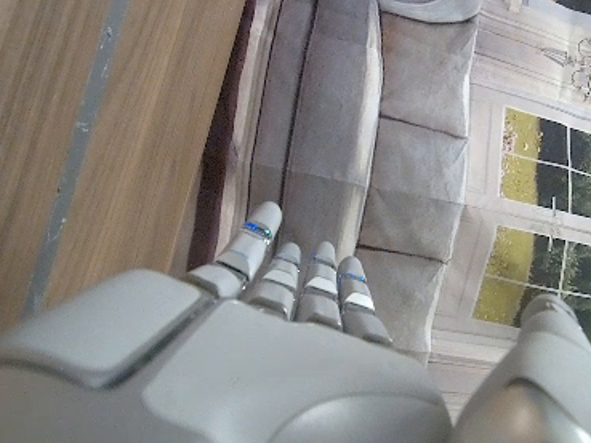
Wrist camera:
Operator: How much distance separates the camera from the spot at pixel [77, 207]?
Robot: It's about 0.320 m away.
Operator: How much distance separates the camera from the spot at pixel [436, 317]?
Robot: It's about 0.541 m away.
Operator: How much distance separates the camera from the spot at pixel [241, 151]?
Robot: It's about 0.556 m away.
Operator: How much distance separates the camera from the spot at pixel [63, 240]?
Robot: It's about 0.312 m away.
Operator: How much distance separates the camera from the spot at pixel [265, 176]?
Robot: It's about 0.549 m away.
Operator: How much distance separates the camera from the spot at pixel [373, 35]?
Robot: It's about 0.560 m away.
